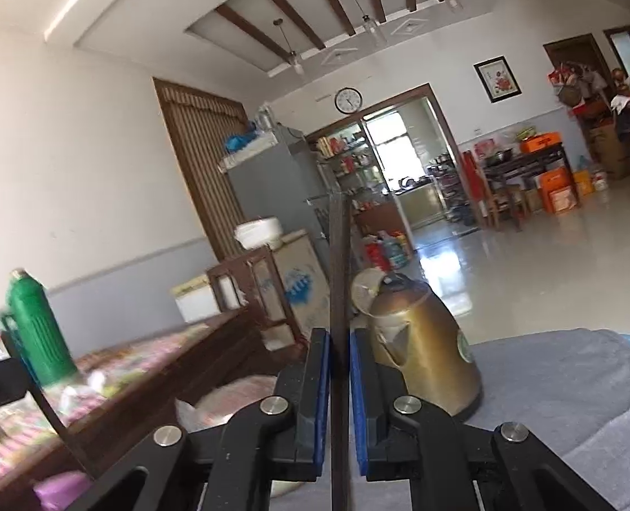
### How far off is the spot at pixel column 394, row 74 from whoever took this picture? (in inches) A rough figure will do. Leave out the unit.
159

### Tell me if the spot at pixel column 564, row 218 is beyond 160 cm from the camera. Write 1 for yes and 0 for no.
1

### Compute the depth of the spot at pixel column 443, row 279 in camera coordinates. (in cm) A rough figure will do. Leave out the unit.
295

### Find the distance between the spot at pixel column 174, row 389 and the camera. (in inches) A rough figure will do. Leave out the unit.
25

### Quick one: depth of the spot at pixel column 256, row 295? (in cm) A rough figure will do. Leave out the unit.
167

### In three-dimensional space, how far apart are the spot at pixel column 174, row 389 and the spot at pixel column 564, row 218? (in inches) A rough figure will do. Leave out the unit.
146

